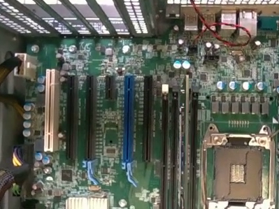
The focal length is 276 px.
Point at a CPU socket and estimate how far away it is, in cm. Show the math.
Location: (237, 172)
Opposite edges: (202, 172), (273, 174)
Apparent size = √((273 - 202)² + (174 - 172)²) = 71 px
Real size ≈ 7.6 cm
Depth = focal length · real size / apparent size = 276 · 7.6 / 71 = 29.5 cm
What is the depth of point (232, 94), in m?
0.293
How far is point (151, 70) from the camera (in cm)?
29.7
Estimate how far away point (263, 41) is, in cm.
29.2
